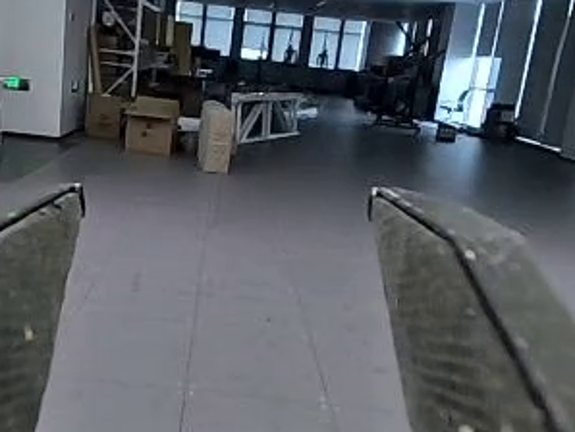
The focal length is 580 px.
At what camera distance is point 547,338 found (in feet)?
0.204

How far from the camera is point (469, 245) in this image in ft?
0.237

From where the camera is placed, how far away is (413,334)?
8.3cm

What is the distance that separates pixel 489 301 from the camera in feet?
0.215

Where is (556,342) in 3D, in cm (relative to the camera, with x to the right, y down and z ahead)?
(2.7, 1.2, 6.2)

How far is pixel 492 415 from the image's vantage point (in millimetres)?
64

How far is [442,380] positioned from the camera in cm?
7.4

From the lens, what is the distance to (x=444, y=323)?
7.4 centimetres

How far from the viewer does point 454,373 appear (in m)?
0.071

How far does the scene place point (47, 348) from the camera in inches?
3.30
